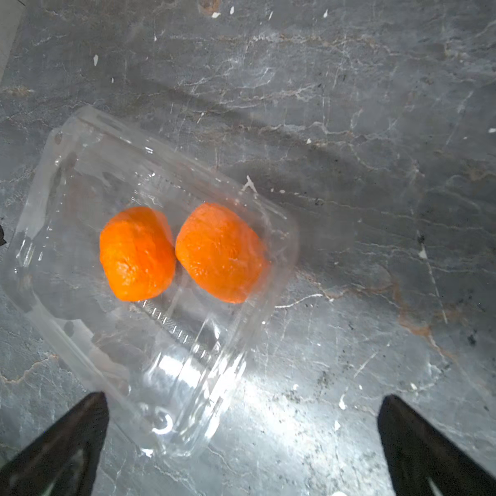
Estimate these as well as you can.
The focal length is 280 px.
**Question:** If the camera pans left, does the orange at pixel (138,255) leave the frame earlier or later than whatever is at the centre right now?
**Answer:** later

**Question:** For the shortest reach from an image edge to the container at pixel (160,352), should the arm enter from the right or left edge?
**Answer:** left

